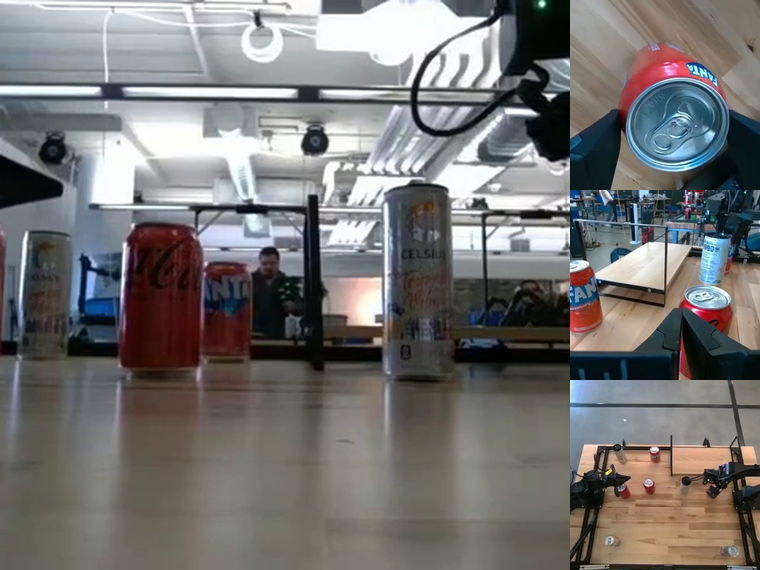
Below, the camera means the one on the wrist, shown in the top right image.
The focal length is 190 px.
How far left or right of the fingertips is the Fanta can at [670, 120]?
Roughly 0.5 cm to the left for the Fanta can at [670, 120].
